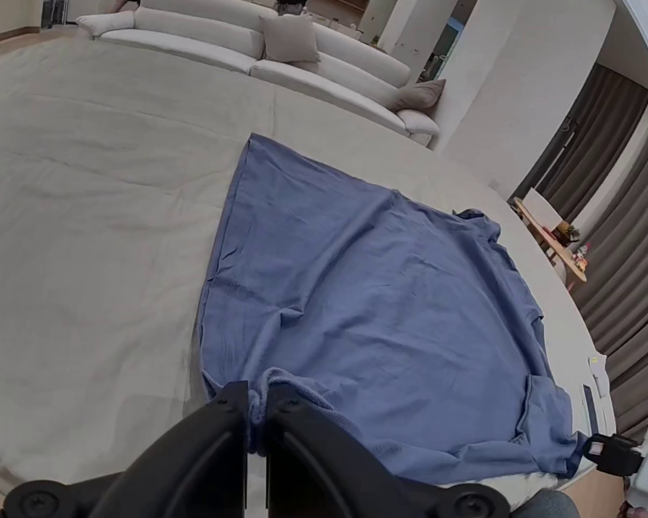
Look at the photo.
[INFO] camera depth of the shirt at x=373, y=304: 31.2 centimeters
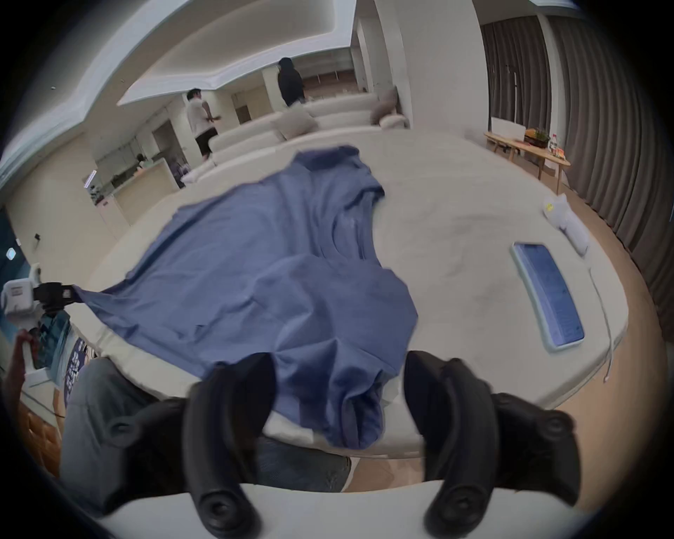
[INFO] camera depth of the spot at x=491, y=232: 21.5 centimeters
